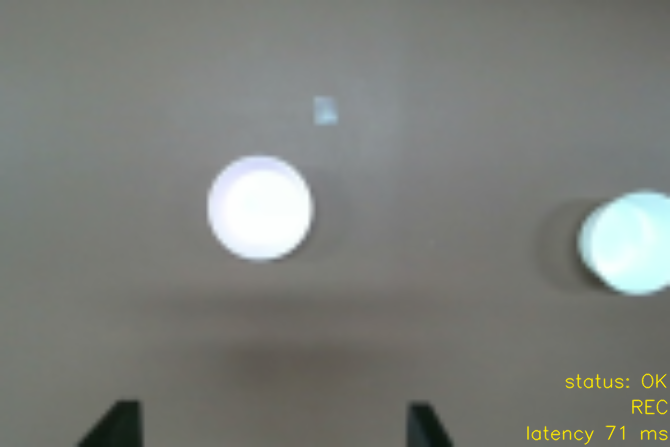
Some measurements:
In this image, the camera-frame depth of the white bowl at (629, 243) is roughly fifty-six centimetres.
